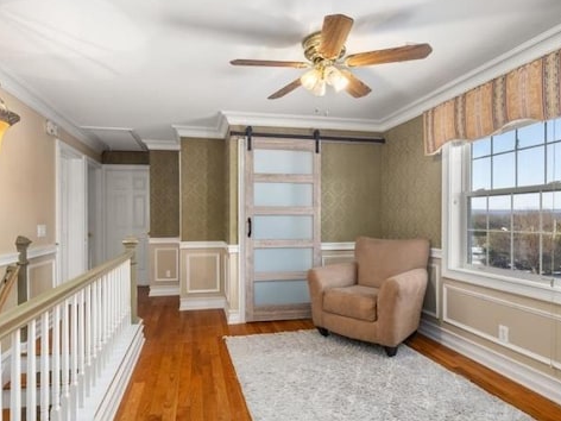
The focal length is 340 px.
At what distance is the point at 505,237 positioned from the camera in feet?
9.40

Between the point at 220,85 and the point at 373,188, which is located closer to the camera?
the point at 220,85

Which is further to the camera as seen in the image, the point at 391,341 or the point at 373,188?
the point at 373,188

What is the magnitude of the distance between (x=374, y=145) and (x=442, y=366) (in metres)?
2.58

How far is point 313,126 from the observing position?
4.10m

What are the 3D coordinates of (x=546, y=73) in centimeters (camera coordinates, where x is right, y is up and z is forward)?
(167, 86, 228)

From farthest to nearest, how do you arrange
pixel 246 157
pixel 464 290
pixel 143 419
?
pixel 246 157
pixel 464 290
pixel 143 419

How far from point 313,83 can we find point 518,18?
4.10 feet

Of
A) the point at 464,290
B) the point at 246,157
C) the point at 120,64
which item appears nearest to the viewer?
the point at 120,64

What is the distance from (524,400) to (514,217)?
131 centimetres

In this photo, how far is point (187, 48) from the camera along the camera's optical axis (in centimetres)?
232

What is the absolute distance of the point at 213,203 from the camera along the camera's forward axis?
454 centimetres

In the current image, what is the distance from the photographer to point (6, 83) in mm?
2699

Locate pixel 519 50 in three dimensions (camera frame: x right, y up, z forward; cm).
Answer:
(164, 110, 248)

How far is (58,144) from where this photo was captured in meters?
3.78

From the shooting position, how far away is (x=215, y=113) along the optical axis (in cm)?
381

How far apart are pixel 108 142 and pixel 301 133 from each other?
10.2 ft

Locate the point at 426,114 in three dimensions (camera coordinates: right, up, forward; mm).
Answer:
(1386, 913, 3388)

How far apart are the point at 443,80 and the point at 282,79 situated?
54.4 inches

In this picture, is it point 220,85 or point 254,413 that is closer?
point 254,413

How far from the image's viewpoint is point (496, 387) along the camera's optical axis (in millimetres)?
2438

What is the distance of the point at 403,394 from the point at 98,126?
14.3 feet

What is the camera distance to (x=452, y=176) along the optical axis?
10.6 feet
